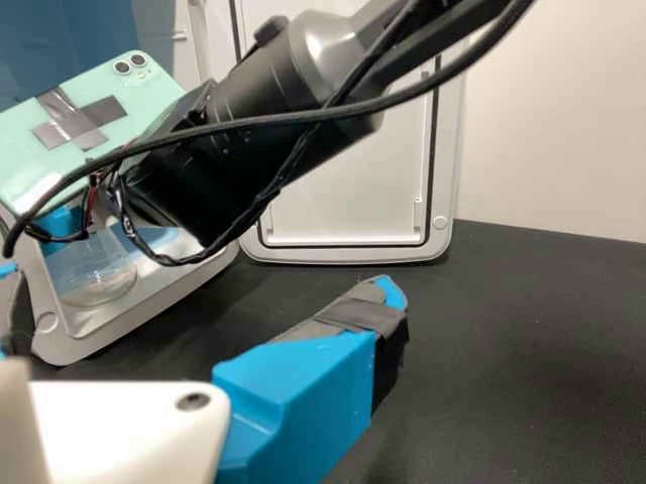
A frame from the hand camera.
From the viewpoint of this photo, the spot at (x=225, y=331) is 45.3 centimetres away.
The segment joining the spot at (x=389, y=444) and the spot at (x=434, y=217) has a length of 28.0 centimetres.
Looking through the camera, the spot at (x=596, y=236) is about 61.5 centimetres away.
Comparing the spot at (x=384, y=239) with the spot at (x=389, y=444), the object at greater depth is the spot at (x=384, y=239).
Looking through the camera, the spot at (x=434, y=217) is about 52.5 centimetres away.
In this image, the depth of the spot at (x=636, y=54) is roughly 51.9 centimetres.
